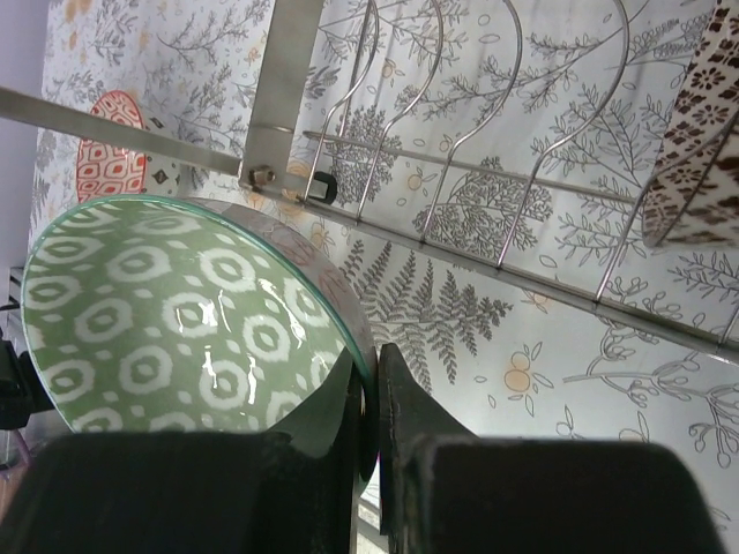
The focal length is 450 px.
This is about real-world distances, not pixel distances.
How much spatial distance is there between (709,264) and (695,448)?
7.5 cm

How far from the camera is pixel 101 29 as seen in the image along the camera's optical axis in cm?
50.0

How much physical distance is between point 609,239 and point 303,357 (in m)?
0.144

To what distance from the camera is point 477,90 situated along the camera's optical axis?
23.8 centimetres

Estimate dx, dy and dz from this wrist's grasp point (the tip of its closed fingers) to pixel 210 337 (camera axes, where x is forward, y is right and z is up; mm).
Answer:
(32, -64, -4)

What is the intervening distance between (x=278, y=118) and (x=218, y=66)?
0.166 metres

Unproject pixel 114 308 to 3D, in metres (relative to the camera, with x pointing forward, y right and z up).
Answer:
(0.164, -0.095, -0.010)

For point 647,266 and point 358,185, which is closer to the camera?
point 647,266

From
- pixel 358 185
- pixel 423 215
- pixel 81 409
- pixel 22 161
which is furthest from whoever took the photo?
pixel 22 161

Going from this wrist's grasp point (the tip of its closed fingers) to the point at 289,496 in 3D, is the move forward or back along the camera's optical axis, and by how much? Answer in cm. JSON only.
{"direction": "back", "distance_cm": 11.5}

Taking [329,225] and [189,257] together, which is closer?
[189,257]

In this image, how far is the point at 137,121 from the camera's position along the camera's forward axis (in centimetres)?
36.1

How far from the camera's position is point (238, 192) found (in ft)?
1.162

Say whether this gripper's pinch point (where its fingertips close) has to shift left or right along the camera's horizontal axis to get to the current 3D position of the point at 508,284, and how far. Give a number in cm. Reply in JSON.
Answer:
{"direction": "right", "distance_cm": 6.9}

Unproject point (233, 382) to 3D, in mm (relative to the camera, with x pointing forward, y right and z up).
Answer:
(184, -57, -41)

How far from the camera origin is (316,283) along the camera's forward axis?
0.115m

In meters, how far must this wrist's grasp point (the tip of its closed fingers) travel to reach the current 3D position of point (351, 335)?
0.041

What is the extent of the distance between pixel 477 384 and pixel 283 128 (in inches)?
6.95

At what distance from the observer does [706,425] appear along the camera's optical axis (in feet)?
0.590

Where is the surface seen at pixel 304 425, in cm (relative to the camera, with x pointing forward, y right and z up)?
(7.4, -1.1, -2.3)

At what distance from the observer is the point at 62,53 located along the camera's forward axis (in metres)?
0.561

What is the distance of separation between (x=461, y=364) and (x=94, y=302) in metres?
0.173

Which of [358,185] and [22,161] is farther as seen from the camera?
[22,161]

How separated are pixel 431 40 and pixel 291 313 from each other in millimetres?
183

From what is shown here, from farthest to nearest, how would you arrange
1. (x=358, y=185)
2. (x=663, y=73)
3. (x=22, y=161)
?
(x=22, y=161) > (x=358, y=185) > (x=663, y=73)

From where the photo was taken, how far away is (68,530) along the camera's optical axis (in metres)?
0.030

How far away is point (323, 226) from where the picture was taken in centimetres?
30.2
